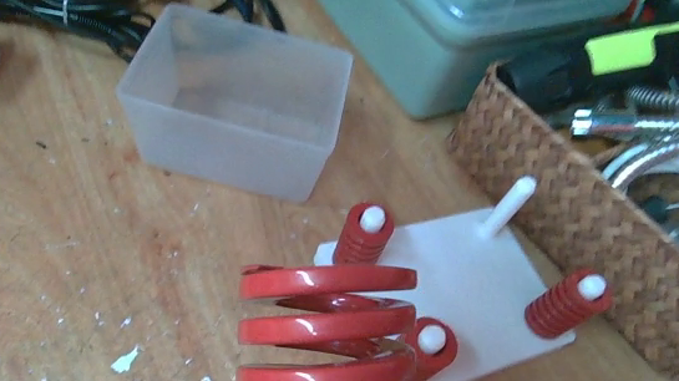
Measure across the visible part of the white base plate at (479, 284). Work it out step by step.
Real size ≈ 12.0 cm
Edges: (443, 218), (498, 369)
Apparent size = √((498 - 443)² + (369 - 218)²) = 161 px
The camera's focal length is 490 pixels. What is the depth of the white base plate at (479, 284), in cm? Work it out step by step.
Distance = focal length · real size / apparent size = 490 · 12.0 / 161 = 36.5 cm
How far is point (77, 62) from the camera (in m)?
0.408
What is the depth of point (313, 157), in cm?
32.1
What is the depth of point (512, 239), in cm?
38.2
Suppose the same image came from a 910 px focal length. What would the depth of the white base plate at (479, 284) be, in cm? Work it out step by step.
Distance = focal length · real size / apparent size = 910 · 12.0 / 161 = 67.8 cm
